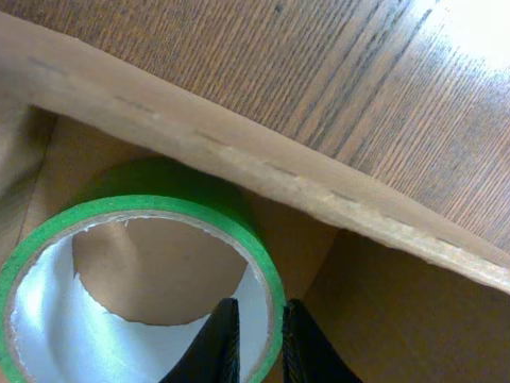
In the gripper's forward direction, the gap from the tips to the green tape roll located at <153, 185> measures 0.8 inches.
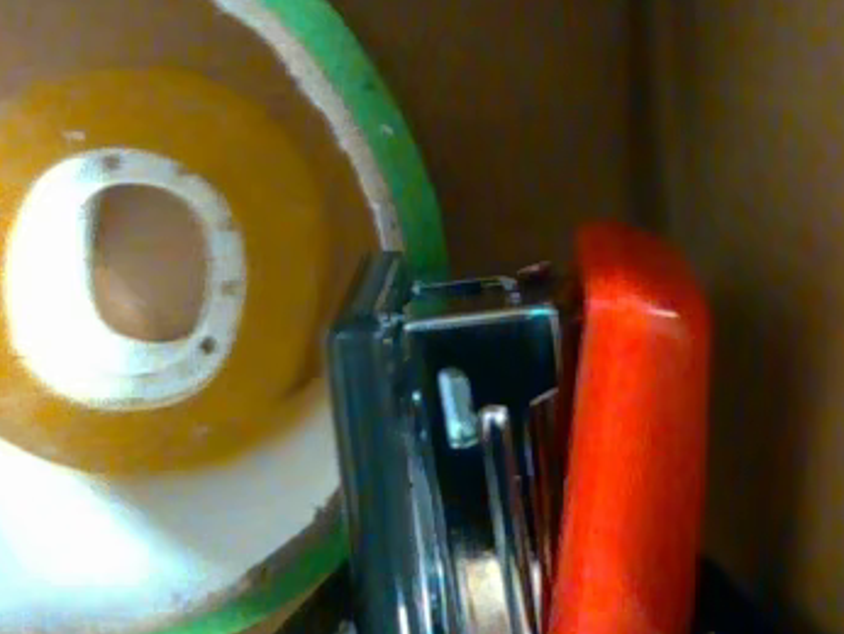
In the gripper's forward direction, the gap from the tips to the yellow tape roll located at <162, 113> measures 1.7 inches.
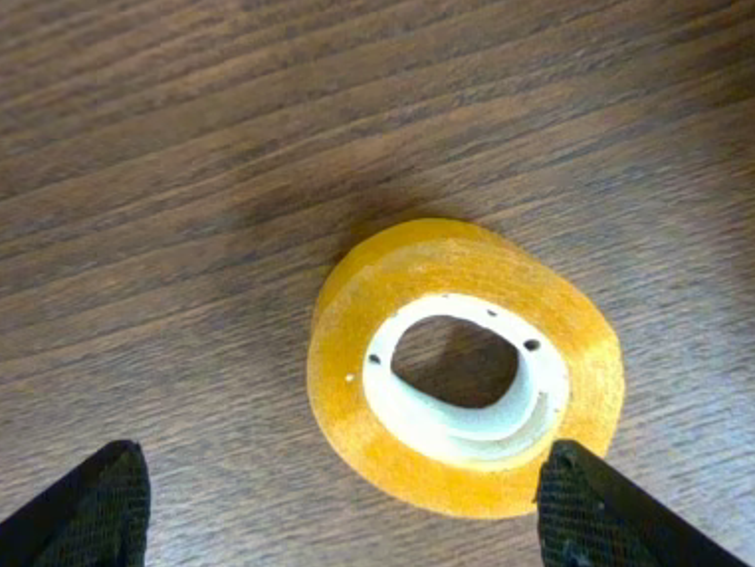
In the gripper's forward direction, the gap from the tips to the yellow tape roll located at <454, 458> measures 0.7 inches.
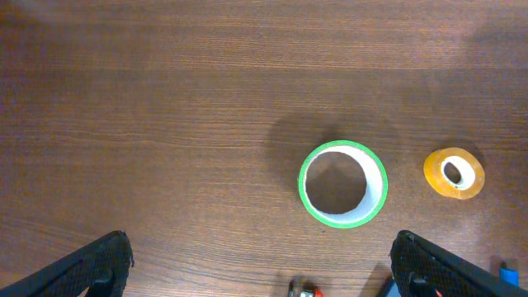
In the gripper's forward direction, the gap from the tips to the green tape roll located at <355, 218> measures 5.7 inches.
